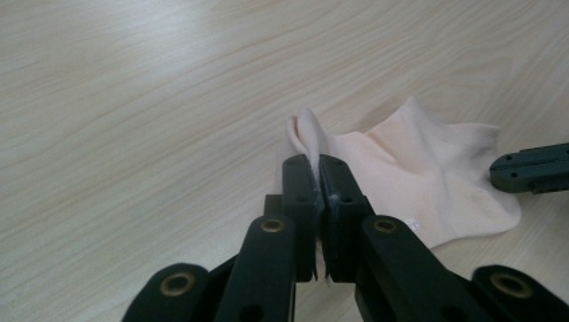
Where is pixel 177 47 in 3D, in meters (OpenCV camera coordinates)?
(-0.079, -0.084, 0.216)

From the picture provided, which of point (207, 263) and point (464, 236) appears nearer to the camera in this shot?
point (207, 263)

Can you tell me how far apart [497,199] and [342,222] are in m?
0.159

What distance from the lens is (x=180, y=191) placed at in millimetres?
167

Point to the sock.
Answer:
(415, 167)

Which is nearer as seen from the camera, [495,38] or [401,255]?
[401,255]

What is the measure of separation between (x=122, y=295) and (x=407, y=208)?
0.162 meters

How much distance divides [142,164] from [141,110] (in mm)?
39

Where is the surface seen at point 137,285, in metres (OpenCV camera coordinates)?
(-0.072, 0.062, 0.143)

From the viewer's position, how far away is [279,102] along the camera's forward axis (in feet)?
0.675

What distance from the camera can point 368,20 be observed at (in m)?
0.262

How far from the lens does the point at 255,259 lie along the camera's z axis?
61 millimetres

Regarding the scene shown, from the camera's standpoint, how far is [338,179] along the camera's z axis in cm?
9.2

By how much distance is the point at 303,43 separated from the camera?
237mm

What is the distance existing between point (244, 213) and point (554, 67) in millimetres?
314

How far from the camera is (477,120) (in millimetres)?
223

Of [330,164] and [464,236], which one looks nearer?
[330,164]

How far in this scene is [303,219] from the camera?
0.080 m
